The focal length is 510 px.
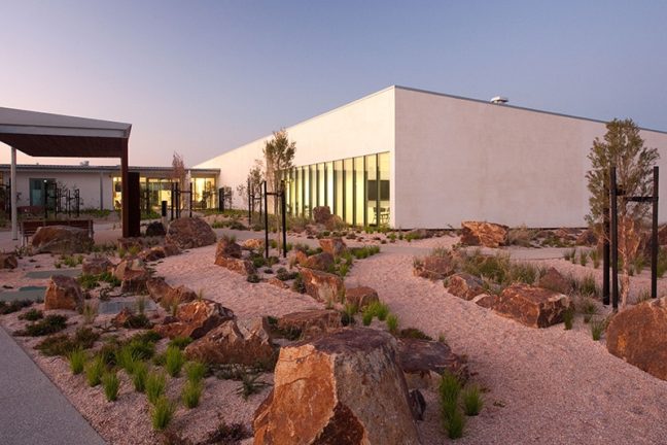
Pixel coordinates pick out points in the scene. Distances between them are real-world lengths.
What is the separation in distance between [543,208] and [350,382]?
19864mm

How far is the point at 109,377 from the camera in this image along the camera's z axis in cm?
434

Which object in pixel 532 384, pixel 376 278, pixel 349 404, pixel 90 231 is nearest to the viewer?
pixel 349 404

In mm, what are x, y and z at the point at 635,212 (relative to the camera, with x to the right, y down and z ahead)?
(4278, -138, 7223)

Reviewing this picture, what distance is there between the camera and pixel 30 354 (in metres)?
5.48

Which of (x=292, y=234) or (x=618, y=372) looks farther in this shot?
(x=292, y=234)

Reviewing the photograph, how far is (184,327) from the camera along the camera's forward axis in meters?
6.05

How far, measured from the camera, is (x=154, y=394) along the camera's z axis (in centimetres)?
412

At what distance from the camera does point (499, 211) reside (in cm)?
1980

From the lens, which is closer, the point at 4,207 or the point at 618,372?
the point at 618,372

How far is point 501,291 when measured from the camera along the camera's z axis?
25.8ft

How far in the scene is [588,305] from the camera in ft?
23.2

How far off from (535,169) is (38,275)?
17.8 m

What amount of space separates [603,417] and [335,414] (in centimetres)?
259

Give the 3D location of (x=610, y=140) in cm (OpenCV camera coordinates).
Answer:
(396, -117, 729)

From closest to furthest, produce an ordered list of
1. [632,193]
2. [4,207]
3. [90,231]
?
1. [632,193]
2. [90,231]
3. [4,207]

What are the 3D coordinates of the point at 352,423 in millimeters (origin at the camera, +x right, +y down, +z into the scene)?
(103, 1093, 2771)

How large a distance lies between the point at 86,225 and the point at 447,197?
1241cm

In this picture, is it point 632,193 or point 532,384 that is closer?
point 532,384

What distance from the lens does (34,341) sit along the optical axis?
600 cm

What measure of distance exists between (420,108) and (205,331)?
1441 centimetres

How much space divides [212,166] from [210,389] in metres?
49.9

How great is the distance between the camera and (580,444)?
3.64 m
